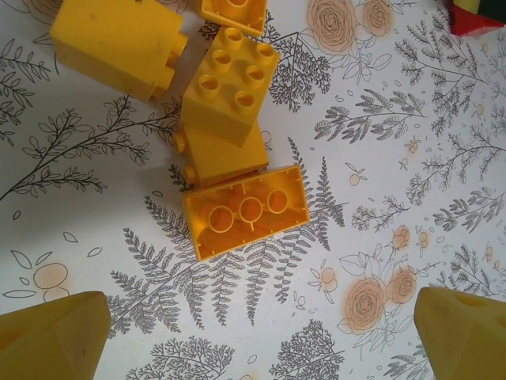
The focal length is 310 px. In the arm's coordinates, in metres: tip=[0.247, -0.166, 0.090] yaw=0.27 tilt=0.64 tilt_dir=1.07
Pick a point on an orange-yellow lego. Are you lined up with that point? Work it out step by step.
Orange-yellow lego: at (236, 213)
Going straight down, the gripper lands at: (206, 264)
Offset right in the picture ≈ 0.016 m
Offset up in the picture ≈ 0.023 m
Picture right, in the arm's axes = (cos(yaw), sin(yaw)) = (cos(0.27), sin(0.27)) = (0.964, 0.267)
Picture up, in the arm's axes = (-sin(yaw), cos(yaw)) = (-0.267, 0.964)
Move = offset right × picture right + offset up × picture up = 0.016 × (0.964, 0.267) + 0.023 × (-0.267, 0.964) = (0.009, 0.026) m
New position = tip + move = (0.247, -0.166) + (0.009, 0.026) = (0.256, -0.140) m
Distance to move = √(0.009² + 0.026²) = 0.028 m
Lined up (within 0.02 m)? 0.028 ≥ 0.02, so no
